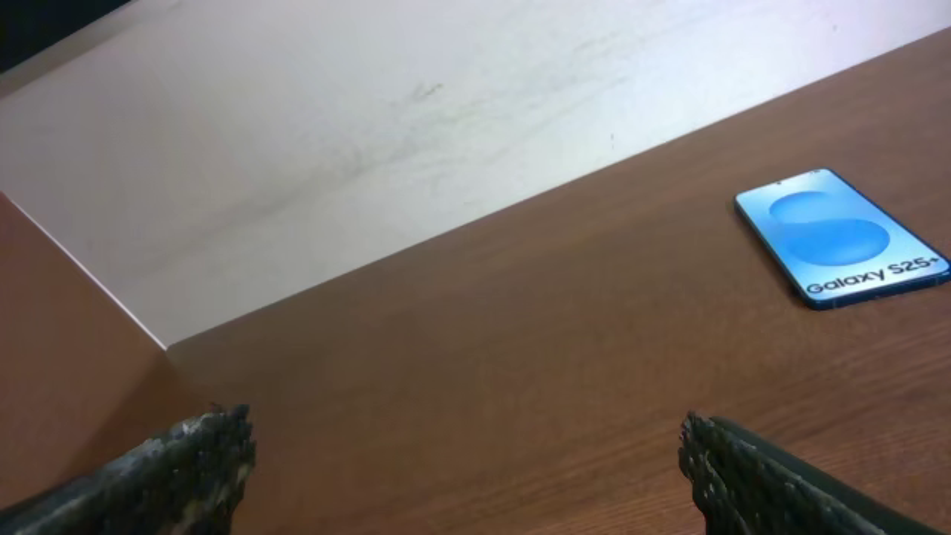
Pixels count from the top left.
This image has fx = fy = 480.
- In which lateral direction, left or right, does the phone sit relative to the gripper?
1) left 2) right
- 2) right
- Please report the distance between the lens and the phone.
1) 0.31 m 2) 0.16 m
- 1) 0.31 m
